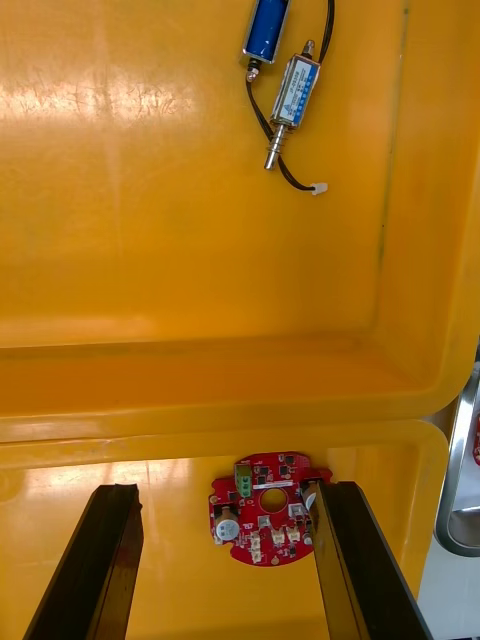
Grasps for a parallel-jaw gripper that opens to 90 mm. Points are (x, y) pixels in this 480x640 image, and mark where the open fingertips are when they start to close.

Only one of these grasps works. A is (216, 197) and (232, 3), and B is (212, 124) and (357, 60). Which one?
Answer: B

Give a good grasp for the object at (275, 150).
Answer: [[225, 121], [338, 112]]

